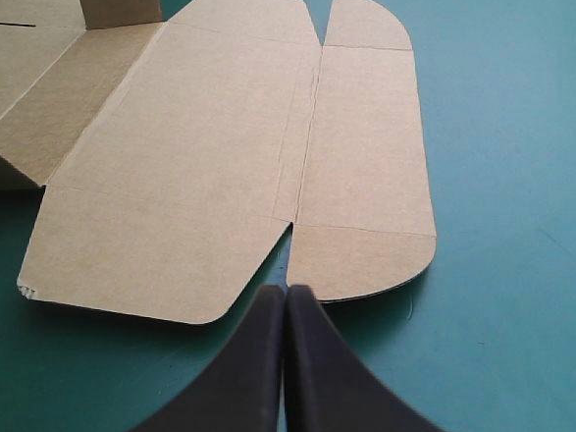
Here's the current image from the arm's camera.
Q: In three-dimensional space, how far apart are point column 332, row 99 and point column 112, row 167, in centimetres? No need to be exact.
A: 16 cm
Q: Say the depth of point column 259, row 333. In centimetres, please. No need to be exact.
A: 9 cm
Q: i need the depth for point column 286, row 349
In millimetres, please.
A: 99 mm
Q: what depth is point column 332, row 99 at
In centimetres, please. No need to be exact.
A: 35 cm
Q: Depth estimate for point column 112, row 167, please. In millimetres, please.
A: 296 mm
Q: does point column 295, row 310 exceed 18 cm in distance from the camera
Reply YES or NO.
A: NO
